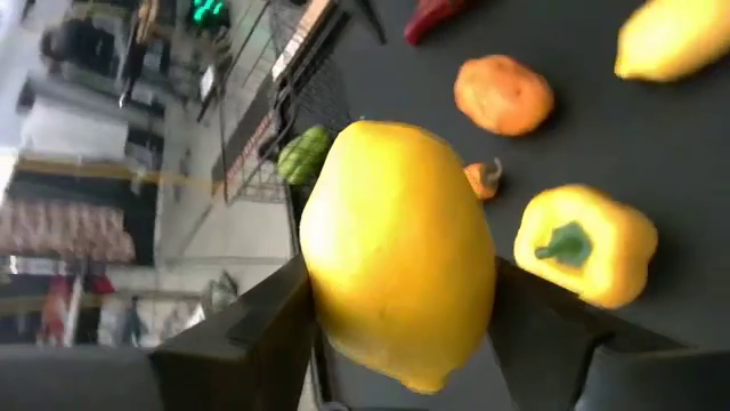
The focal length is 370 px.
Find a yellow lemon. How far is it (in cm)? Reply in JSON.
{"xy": [397, 251], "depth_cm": 8.1}
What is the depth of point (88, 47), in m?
3.65
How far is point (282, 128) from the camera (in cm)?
74.7
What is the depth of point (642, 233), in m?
0.21
